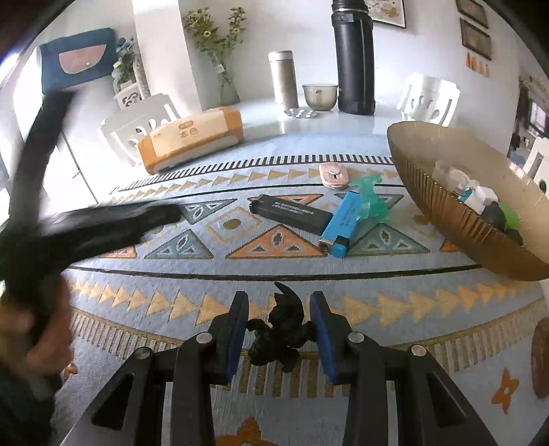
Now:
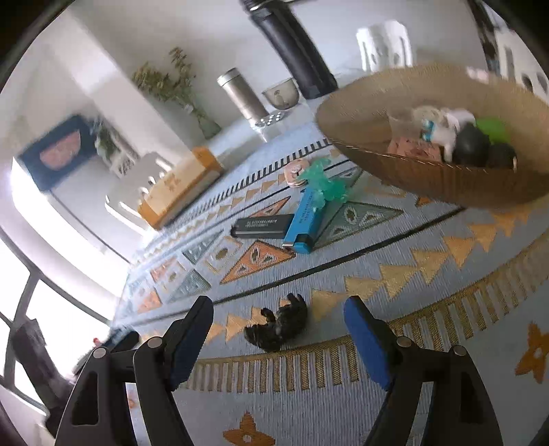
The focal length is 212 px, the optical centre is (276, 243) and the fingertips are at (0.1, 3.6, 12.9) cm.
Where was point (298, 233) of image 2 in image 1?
[338, 235]
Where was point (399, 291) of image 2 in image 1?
[423, 318]
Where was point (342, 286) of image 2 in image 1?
[375, 300]
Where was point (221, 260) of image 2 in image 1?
[231, 231]
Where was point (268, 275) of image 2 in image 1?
[293, 266]
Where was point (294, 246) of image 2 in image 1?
[333, 246]
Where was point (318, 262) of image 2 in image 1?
[352, 270]
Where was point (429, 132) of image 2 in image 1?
[466, 195]
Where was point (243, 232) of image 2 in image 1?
[269, 211]
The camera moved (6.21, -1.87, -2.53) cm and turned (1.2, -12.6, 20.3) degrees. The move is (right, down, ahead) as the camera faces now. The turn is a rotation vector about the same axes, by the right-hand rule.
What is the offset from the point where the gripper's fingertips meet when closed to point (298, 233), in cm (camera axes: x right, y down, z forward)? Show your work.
In image 1: (338, 235)
Lens distortion: small
With the camera's turn undone = (338, 235) rotated by (-1.2, 12.6, -20.3) degrees = (385, 207)
Parallax in x = 385 - 298 = 87 px
Pixels from centre = 385 - 276 = 109 px
Depth = (focal length * move right - pixels from centre * move ahead) / parallax = (212 * 6.21 - 109 * (-2.53)) / 87 = (1316.52 - (-275.77)) / 87 = 1592.29 / 87 = 18.3 cm
Right of the camera = (x - centre x) * depth / focal length = (298 - 276) * 18.3 / 212 = 1.9 cm
Down from the camera = (y - centre y) * depth / focal length = (233 - 243) * 18.3 / 212 = -0.9 cm
Offset = (right, down, depth) - fingertips = (1.9, -0.9, 18.3) - (0.1, 3.6, 12.9) = (1.8, -4.5, 5.4) cm
Between the fingers? no
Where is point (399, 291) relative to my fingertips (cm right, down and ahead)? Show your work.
In image 1: (423, 318)
Lens distortion: too large to triangulate
Depth by eye ~ 11.7 cm
Right of the camera ~ 7.9 cm
Down from the camera ~ 3.1 cm
Offset = (right, down, depth) - fingertips = (7.9, 3.1, 11.7) - (0.1, 3.6, 12.9) = (7.8, -0.5, -1.2) cm
Between the fingers? no
